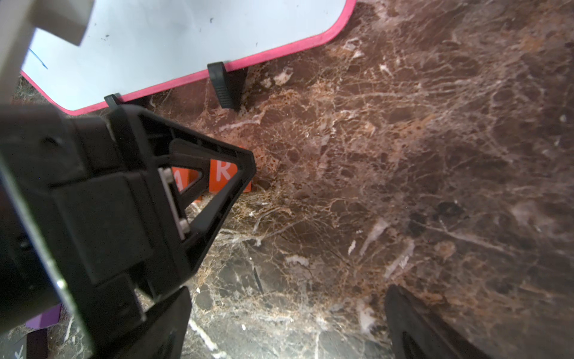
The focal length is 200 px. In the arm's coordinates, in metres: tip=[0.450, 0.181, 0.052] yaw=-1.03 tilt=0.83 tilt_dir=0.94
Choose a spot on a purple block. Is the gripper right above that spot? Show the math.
Purple block: pixel (48, 318)
Going straight down, the gripper lands at: (307, 286)
Gap right in the picture ~ -0.287 m
Gap up in the picture ~ -0.049 m
Picture right, in the arm's axes = (cos(yaw), sin(yaw)) = (cos(-1.03), sin(-1.03)) = (0.515, -0.857)
Picture up, in the arm's axes = (-sin(yaw), cos(yaw)) = (0.857, 0.515)
Move = gap right * picture right + gap up * picture up = -0.287 * (0.515, -0.857) + (-0.049) * (0.857, 0.515) = (-0.190, 0.221) m
Target = tip + move = (0.450, 0.181) + (-0.190, 0.221) = (0.260, 0.402) m
Distance to move = sqrt((-0.190)**2 + 0.221**2) = 0.291 m
Lined up (within 0.02 m)? 0.291 >= 0.02, so no
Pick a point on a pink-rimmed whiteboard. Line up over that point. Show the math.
Pink-rimmed whiteboard: pixel (150, 45)
Going straight down, the gripper lands at: (307, 286)
Gap right in the picture ~ -0.112 m
Gap up in the picture ~ 0.169 m
Picture right, in the arm's axes = (cos(yaw), sin(yaw)) = (cos(-1.03), sin(-1.03)) = (0.515, -0.857)
Picture up, in the arm's axes = (-sin(yaw), cos(yaw)) = (0.857, 0.515)
Move = gap right * picture right + gap up * picture up = -0.112 * (0.515, -0.857) + 0.169 * (0.857, 0.515) = (0.087, 0.183) m
Target = tip + move = (0.450, 0.181) + (0.087, 0.183) = (0.537, 0.364) m
Distance to move = sqrt(0.087**2 + 0.183**2) = 0.203 m
Lined up already (within 0.02 m)? 0.203 >= 0.02, so no
